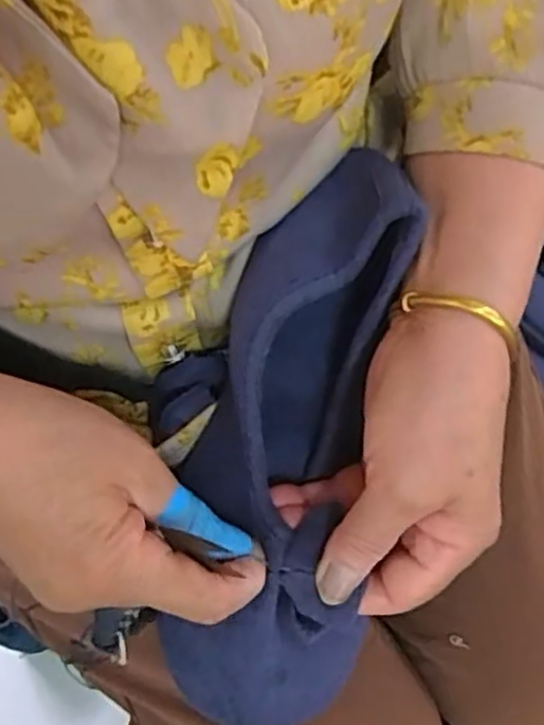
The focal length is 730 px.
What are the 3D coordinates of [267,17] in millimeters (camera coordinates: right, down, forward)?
(-1, -94, 218)

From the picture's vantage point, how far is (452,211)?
0.959ft

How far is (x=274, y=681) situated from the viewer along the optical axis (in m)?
0.282

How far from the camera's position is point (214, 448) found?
33.2cm

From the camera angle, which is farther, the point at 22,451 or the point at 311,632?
the point at 311,632

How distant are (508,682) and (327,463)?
0.425 feet

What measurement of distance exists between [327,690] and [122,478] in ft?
0.424

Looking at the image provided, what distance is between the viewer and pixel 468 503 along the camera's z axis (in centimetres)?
26.3

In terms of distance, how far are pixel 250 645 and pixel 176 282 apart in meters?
0.149

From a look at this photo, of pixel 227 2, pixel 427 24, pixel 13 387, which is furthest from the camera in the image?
pixel 427 24

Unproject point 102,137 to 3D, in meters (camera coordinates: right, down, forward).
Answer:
(-0.049, -0.064, 0.226)

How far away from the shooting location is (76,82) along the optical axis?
213 millimetres

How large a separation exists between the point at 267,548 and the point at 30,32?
0.194 m

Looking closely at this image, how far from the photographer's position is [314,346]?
338 millimetres

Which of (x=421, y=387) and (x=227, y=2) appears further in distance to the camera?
(x=421, y=387)

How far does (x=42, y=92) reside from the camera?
0.724 ft

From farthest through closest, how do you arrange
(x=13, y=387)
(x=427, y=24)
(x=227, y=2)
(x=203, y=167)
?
(x=427, y=24) > (x=13, y=387) > (x=203, y=167) > (x=227, y=2)

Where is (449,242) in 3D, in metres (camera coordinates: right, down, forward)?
(0.069, -0.045, 0.289)

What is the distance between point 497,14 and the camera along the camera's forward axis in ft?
0.947

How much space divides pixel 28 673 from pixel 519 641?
623 mm

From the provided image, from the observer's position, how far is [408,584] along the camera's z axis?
282 millimetres

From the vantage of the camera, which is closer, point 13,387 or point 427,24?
point 13,387

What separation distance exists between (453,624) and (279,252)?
0.187 meters
